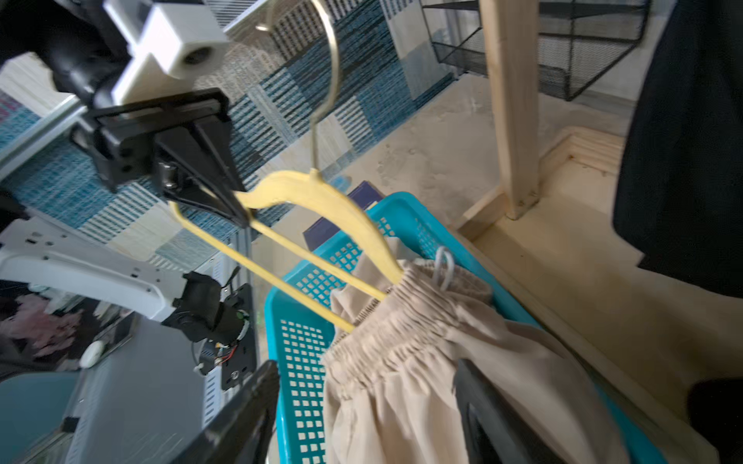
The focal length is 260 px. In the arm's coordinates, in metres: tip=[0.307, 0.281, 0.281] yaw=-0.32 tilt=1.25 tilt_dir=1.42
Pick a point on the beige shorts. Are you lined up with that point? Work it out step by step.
Beige shorts: pixel (422, 362)
Where the gripper would land, going straight down: (479, 450)
Gap right in the image ≈ 0.002 m
Gap up in the image ≈ 0.026 m
Image right, in the arm's axes = (cos(yaw), sin(yaw)) = (cos(-0.32), sin(-0.32)) = (0.949, -0.315)
Image up, in the arm's axes = (-sin(yaw), cos(yaw)) = (0.315, 0.949)
Move = gap right × image right + gap up × image up = 0.002 × (0.949, -0.315) + 0.026 × (0.315, 0.949) = (0.010, 0.024) m
Goal = tip + move = (0.307, 0.281) + (0.010, 0.024) = (0.317, 0.305) m
Distance to move = √(0.010² + 0.024²) = 0.026 m
Lined up (within 0.02 m)? 0.026 ≥ 0.02, so no
